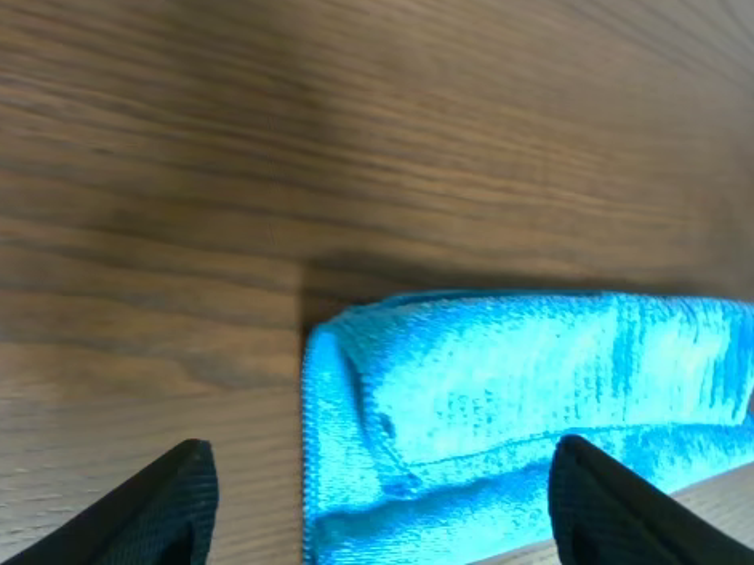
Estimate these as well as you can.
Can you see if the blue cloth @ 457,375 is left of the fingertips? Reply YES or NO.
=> NO
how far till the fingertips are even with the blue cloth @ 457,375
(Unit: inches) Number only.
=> 3.6
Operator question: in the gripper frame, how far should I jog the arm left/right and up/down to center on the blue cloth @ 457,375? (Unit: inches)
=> 1.3 to the right; 1.9 down
